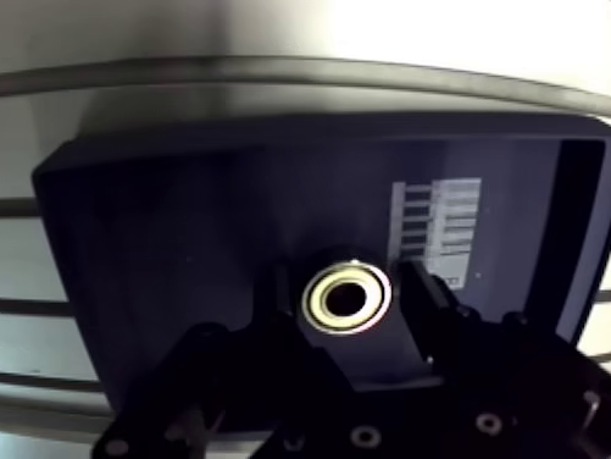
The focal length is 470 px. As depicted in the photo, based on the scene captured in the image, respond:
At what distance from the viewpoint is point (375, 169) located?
0.162m

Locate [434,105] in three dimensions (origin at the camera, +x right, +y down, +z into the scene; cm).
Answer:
(4.7, -4.4, 16.0)

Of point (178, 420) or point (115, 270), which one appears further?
point (115, 270)

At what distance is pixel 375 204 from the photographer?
16.9 cm

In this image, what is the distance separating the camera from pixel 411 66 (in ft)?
0.509

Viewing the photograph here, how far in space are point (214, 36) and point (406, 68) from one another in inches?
2.65

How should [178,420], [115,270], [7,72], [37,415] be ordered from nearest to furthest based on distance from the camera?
[178,420] → [7,72] → [115,270] → [37,415]

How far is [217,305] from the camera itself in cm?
18.2

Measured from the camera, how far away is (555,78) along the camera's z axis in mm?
159

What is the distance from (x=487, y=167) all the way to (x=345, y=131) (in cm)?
6.2

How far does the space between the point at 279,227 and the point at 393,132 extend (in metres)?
0.055

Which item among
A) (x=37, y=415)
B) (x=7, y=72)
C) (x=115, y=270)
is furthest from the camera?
(x=37, y=415)

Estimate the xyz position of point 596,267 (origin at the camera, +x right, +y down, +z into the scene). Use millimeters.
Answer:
(123, 16, 169)

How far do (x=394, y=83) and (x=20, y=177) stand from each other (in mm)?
144

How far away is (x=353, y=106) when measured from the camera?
0.158 m

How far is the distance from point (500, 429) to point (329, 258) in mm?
100

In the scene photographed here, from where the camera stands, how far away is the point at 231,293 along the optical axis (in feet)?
0.589

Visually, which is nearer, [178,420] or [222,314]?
[178,420]

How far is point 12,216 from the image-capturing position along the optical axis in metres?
0.162

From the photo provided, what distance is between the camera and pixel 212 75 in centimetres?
15.0

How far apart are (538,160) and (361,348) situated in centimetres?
10.9

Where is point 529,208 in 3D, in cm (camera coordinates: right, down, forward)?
(9.3, -0.9, 17.7)
